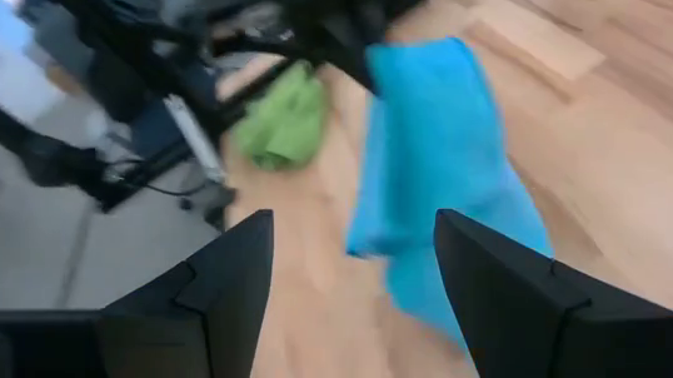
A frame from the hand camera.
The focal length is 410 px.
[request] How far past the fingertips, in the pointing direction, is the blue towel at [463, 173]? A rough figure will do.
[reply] Approx. 12 centimetres.
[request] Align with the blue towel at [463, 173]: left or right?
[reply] That's right.
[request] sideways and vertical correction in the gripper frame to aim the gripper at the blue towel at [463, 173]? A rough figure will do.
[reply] It's 7 centimetres right and 4 centimetres down.
